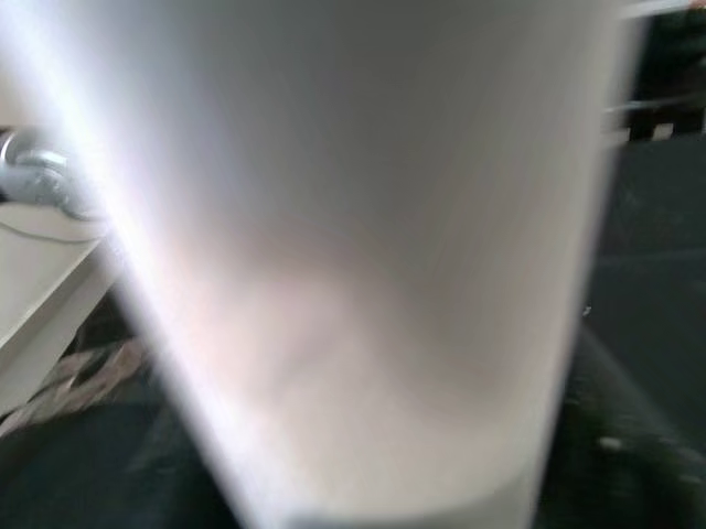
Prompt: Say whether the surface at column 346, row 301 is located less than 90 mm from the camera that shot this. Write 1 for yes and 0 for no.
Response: 1

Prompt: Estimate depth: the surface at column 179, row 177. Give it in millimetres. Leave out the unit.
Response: 50

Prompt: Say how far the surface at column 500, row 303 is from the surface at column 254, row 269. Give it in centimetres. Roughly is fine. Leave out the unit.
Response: 3

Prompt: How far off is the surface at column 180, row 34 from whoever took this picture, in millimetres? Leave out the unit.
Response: 35

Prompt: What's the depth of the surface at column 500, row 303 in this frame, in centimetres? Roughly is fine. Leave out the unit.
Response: 5

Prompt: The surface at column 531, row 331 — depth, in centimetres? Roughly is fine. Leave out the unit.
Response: 6

